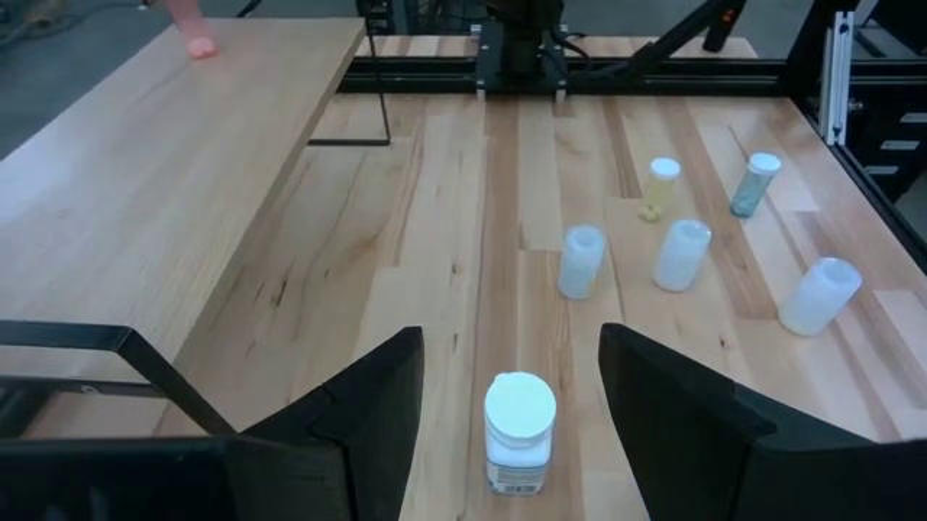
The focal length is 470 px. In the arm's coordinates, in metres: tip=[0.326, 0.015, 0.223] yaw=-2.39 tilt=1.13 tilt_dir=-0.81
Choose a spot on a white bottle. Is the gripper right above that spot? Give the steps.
White bottle: at (519, 405)
Spot straight below the gripper: below the image
Offset right in the image ~ 0.015 m
Offset up in the image ~ 0.063 m
Image right, in the arm's axes = (cos(yaw), sin(yaw)) = (cos(-2.39), sin(-2.39)) = (-0.731, -0.683)
Image up, in the arm's axes = (-sin(yaw), cos(yaw)) = (0.683, -0.731)
Move = offset right * image right + offset up * image up = 0.015 * (-0.731, -0.683) + 0.063 * (0.683, -0.731) = (0.032, -0.056) m
New position = tip + move = (0.326, 0.015) + (0.032, -0.056) = (0.358, -0.041) m
Length of the move = sqrt(0.032**2 + (-0.056)**2) = 0.064 m
Lined up (within 0.02 m)? 0.064 >= 0.02, so no
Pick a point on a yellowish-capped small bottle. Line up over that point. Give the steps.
Yellowish-capped small bottle: at (664, 167)
Spot straight below the gripper: below the image
Offset right in the image ~ 0.167 m
Offset up in the image ~ 0.304 m
Image right, in the arm's axes = (cos(yaw), sin(yaw)) = (cos(-2.39), sin(-2.39)) = (-0.731, -0.683)
Image up, in the arm's axes = (-sin(yaw), cos(yaw)) = (0.683, -0.731)
Move = offset right * image right + offset up * image up = 0.167 * (-0.731, -0.683) + 0.304 * (0.683, -0.731) = (0.086, -0.336) m
New position = tip + move = (0.326, 0.015) + (0.086, -0.336) = (0.412, -0.321) m
Length of the move = sqrt(0.086**2 + (-0.336)**2) = 0.347 m
Lined up to begin with (within 0.02 m)? 0.347 >= 0.02, so no
